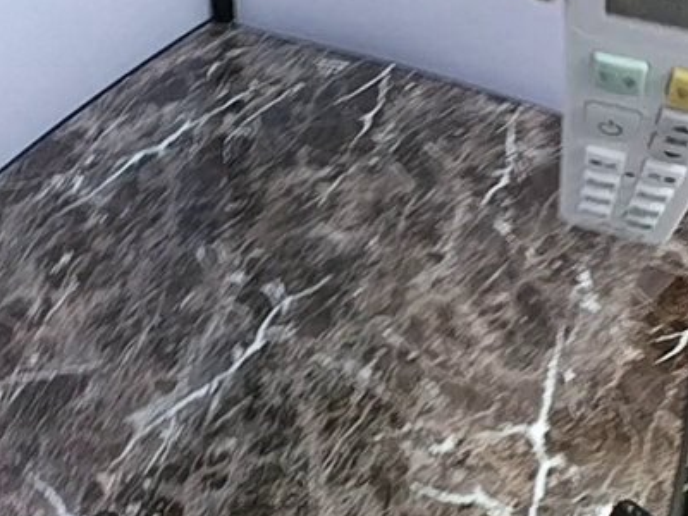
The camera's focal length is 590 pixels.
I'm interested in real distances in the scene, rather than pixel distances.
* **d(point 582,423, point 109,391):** 35 centimeters
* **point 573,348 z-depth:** 44 centimeters
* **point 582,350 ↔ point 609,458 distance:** 10 centimeters
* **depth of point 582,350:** 44 centimeters
